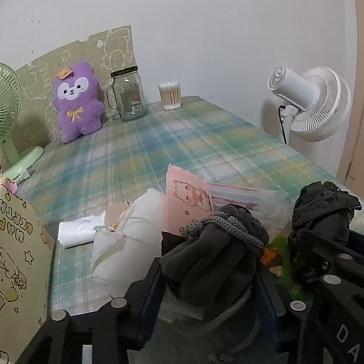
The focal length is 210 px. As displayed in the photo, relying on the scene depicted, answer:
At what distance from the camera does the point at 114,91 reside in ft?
1.608

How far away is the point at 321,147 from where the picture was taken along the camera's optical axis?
96.5 cm

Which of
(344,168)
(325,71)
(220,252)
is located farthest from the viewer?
(344,168)

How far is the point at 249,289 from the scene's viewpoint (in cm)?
9.0

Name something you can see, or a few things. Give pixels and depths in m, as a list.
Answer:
- purple plush [77, 105]: 0.472 m
- drawstring [239, 232]: 0.099 m
- white roll [77, 232]: 0.193 m
- white bag [133, 241]: 0.120 m
- grey pouch [215, 258]: 0.095 m
- jar [127, 96]: 0.495 m

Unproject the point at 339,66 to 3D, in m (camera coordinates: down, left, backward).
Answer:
(-0.617, -0.737, -0.704)

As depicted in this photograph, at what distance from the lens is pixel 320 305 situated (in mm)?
50

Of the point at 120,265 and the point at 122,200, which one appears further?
the point at 122,200

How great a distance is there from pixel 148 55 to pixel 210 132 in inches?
15.13

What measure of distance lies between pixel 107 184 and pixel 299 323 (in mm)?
278

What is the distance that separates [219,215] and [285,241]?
69 millimetres

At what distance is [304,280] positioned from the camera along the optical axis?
0.104m

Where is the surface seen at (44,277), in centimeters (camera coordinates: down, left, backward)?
(8.4, 13.6, -15.4)

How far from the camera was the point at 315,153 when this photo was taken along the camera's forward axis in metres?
0.976

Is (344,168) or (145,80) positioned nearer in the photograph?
(145,80)

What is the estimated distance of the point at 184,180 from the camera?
0.169 m

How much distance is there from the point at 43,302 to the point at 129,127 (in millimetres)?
410

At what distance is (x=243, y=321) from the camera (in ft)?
0.369
